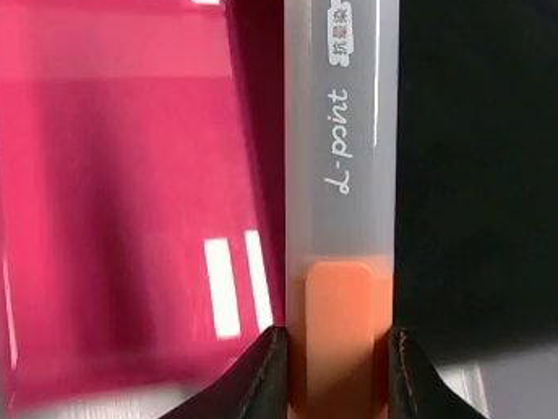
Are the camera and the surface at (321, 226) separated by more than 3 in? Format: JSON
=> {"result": true}
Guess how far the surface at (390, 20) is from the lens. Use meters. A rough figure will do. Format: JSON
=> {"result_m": 0.13}
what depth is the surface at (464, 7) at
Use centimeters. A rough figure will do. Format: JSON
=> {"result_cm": 28}
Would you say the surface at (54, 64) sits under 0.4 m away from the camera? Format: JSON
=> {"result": true}
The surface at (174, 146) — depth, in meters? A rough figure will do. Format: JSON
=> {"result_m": 0.26}
